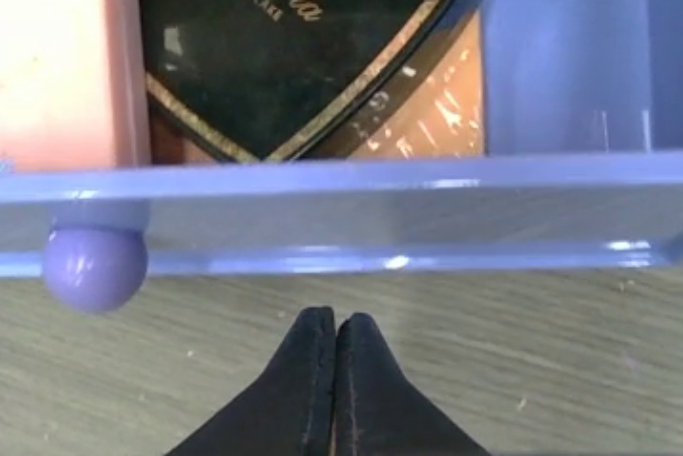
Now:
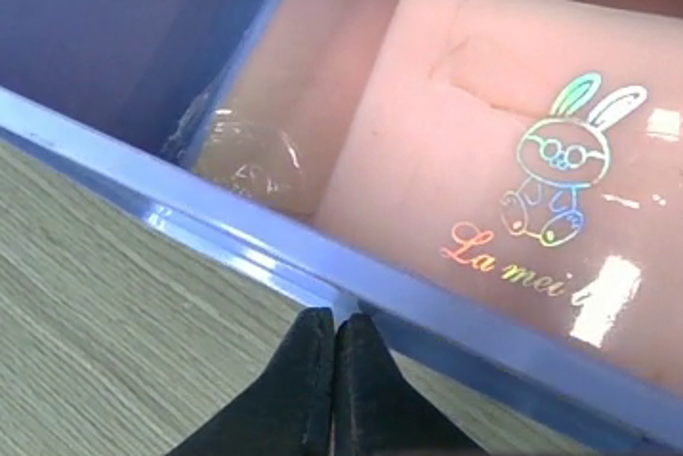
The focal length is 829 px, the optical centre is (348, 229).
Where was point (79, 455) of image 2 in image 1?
out of view
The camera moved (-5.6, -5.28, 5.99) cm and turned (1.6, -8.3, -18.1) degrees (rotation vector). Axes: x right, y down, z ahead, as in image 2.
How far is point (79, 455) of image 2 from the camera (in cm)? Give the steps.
Same point in image 1: out of view, so can't triangulate
Depth by eye ≈ 24.9 cm
